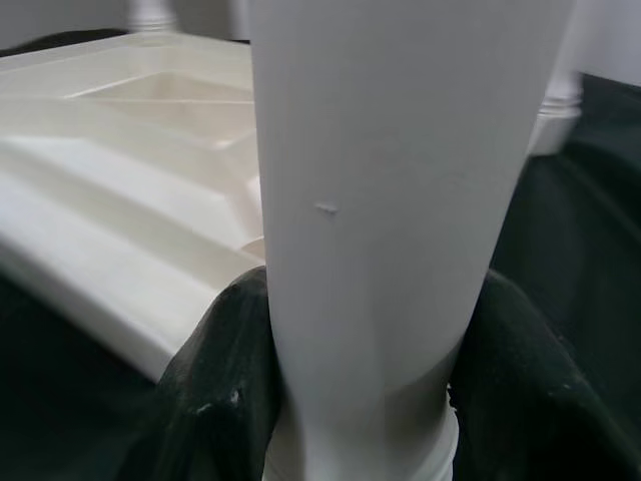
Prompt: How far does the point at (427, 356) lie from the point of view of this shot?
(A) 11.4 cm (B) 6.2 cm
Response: (B) 6.2 cm

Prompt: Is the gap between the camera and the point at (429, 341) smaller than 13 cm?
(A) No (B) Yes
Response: (B) Yes

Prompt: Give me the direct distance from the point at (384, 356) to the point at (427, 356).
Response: 0.7 cm

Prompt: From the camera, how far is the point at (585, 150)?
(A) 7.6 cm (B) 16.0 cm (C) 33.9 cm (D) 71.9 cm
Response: (C) 33.9 cm

